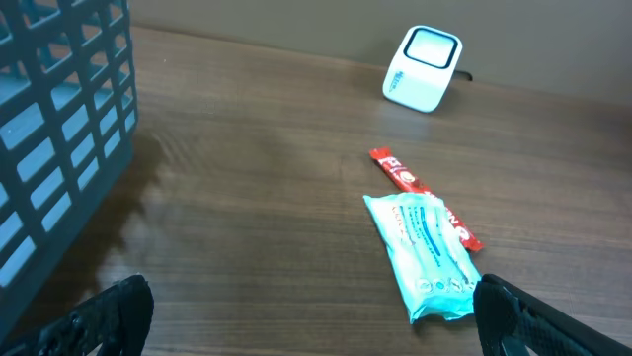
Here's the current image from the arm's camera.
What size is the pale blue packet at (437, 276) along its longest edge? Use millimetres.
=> Around 115 mm, longest side.
